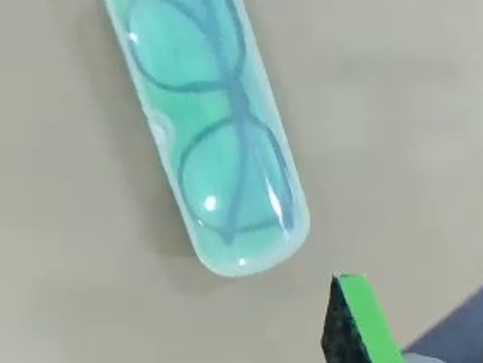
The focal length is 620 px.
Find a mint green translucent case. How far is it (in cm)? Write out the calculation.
Pixel: (175, 9)
Edge pixels: (151, 127), (269, 86)
Apparent span = √((269 - 151)² + (127 - 86)²) = 125 px
Physical span ≈ 5.7 cm
Depth = focal length × physical span / apparent span = 620 × 5.7 / 125 = 28.3 cm
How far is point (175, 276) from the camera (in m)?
0.32
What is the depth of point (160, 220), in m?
0.31
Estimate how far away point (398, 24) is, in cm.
33.0
